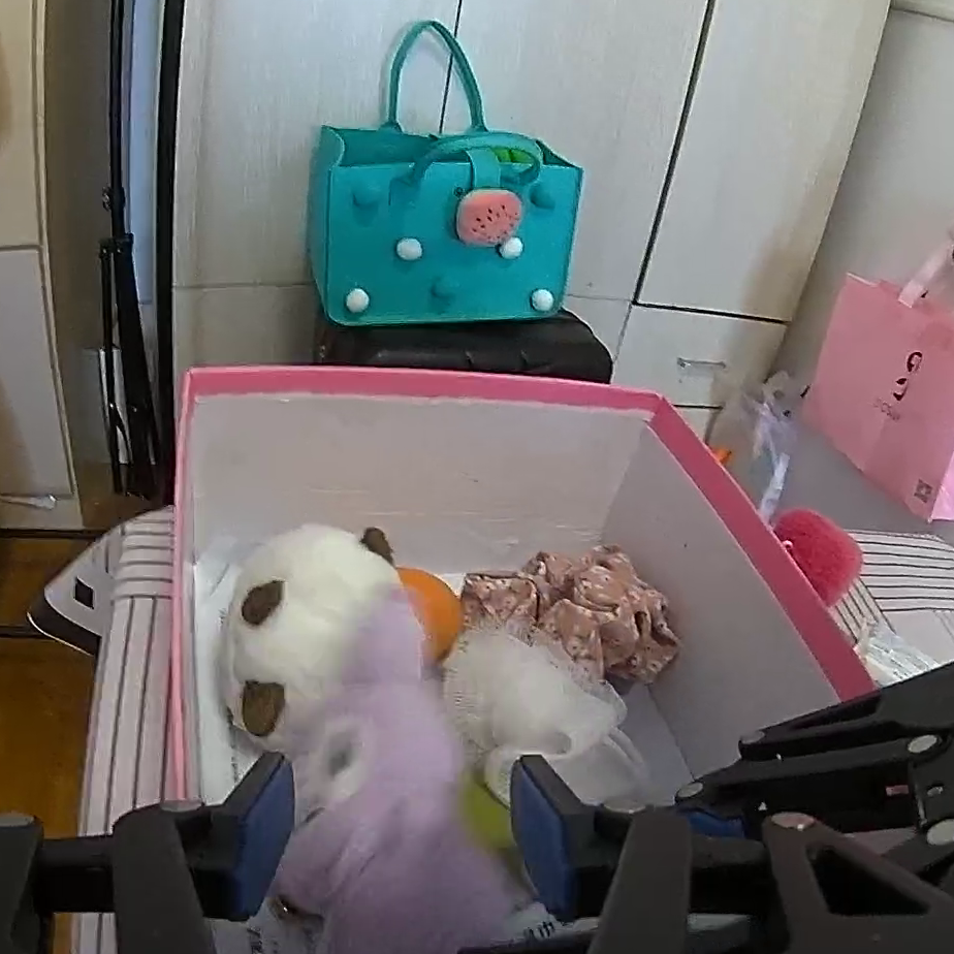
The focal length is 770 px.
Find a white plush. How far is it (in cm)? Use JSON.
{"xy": [330, 577], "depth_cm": 25.3}
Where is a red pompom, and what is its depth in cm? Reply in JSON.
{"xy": [830, 559], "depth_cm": 39.5}
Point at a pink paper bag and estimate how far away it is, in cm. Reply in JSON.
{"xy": [904, 391], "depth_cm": 87.1}
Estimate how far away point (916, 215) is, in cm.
86.2
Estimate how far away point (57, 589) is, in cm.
42.8
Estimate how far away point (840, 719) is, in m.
0.178
